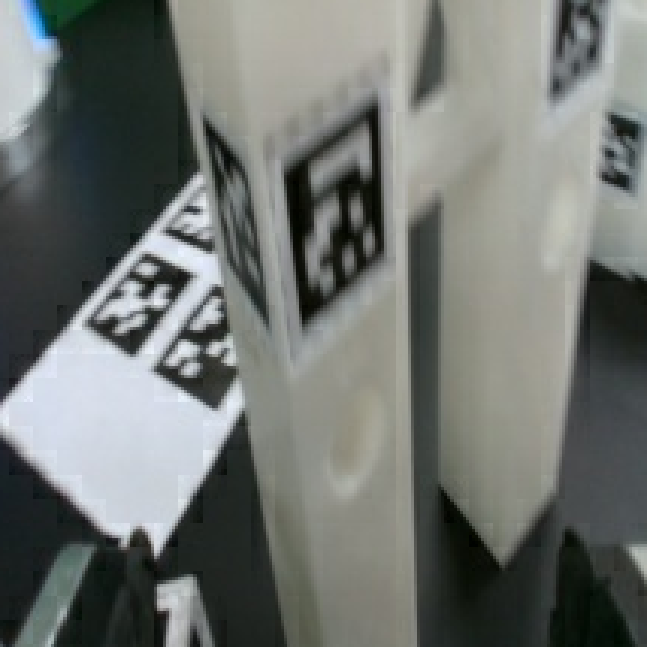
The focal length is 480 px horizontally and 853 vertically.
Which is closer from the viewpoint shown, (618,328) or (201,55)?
(201,55)

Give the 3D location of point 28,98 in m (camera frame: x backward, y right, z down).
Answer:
(-0.467, -0.285, -0.123)

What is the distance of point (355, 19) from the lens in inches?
3.00

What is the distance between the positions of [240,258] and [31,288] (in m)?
0.29

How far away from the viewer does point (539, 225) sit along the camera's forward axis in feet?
0.41

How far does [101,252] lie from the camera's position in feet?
1.07

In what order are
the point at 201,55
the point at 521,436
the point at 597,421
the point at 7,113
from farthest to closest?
the point at 7,113, the point at 597,421, the point at 521,436, the point at 201,55

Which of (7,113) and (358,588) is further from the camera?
(7,113)

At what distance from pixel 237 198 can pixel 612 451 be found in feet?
0.55

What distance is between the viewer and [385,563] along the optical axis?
0.12 meters

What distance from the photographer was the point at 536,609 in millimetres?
160

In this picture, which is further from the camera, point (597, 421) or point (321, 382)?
point (597, 421)

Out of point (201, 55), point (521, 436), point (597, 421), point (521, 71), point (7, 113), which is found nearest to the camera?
point (201, 55)

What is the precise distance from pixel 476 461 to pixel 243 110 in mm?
122

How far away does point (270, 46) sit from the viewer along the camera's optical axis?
0.227 feet

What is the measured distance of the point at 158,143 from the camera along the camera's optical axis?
0.40 metres

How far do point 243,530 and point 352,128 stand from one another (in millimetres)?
137

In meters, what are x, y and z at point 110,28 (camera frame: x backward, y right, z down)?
(-0.583, -0.258, -0.201)

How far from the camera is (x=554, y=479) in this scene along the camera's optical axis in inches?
6.94

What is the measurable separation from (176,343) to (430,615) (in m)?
0.16

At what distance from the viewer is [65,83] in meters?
0.52

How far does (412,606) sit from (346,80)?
92mm

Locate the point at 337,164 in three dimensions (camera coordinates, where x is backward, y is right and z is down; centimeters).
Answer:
(-8.1, 0.2, -1.5)
